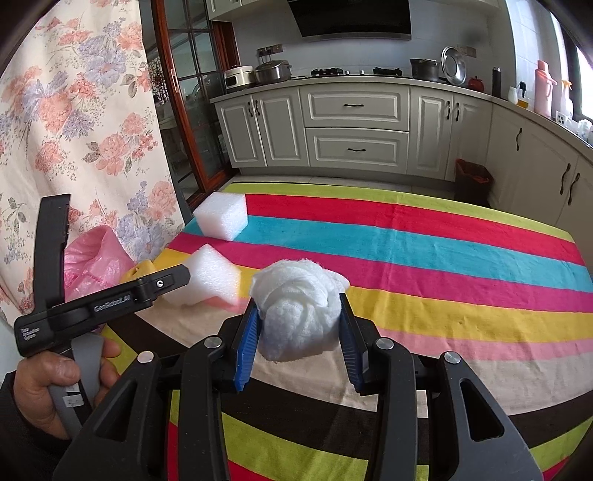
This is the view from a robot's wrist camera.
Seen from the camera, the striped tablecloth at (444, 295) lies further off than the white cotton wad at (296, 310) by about 11 centimeters.
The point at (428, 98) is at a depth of 103 centimeters.
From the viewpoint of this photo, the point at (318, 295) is 10 centimeters away.
